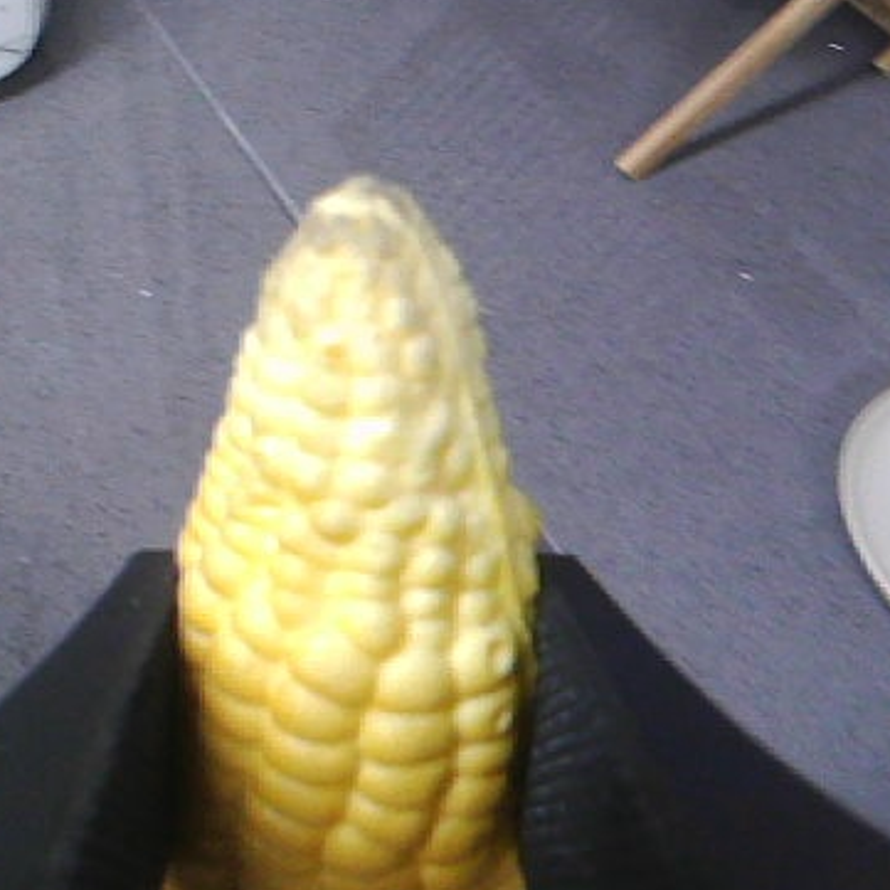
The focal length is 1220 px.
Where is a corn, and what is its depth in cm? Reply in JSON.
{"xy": [356, 543], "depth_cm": 10.0}
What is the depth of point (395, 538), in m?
0.10
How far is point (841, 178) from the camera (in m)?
0.79
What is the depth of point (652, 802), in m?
0.08
